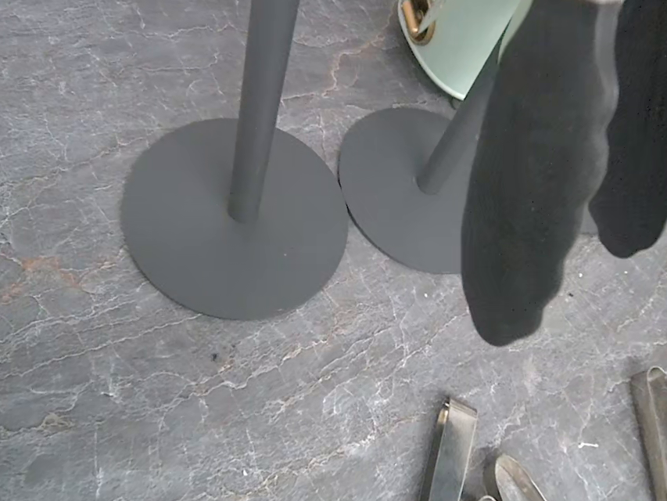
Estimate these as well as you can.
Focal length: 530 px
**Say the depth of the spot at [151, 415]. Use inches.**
11.4

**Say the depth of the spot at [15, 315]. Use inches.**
11.7

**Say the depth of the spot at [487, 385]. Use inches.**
13.3

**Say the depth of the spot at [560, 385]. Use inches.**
13.8

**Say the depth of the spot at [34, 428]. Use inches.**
10.9

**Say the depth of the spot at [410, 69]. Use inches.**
17.7

